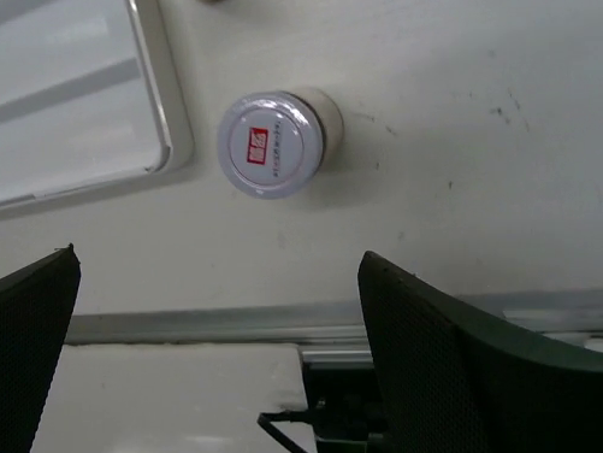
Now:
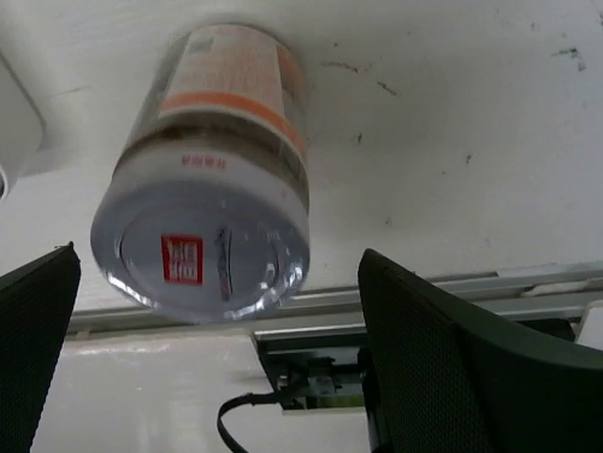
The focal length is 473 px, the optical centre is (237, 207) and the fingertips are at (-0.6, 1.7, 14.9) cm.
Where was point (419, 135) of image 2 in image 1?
[415, 165]
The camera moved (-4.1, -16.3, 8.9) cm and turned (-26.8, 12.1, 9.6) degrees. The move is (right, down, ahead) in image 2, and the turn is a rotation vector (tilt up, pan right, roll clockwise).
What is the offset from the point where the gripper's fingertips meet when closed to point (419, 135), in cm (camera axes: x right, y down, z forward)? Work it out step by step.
Same point in image 1: (415, 165)
Lens distortion: small
Without the rotation = (415, 165) rotated by (26.8, -12.1, -9.6) degrees = (297, -103)
Shift in y = -103 - 135 = -238 px
Pixels from centre = -103 - 207 = -310 px
Depth = (focal length * move down - pixels from centre * move ahead) / shift = (473 * (-16.3) - (-310) * 8.9) / (-238) = (-7709.9 - (-2759)) / (-238) = -4950.9 / (-238) = 20.8 cm
Right of the camera = (x - centre x) * depth / focal length = (419 - 237) * 20.8 / 473 = 8.0 cm
Down from the camera = (y - centre y) * depth / focal length = (135 - 207) * 20.8 / 473 = -3.2 cm
Offset = (right, down, depth) - fingertips = (8.0, -3.2, 20.8) - (-0.6, 1.7, 14.9) = (8.6, -4.9, 5.9) cm
Is that point where the fingertips would close? no
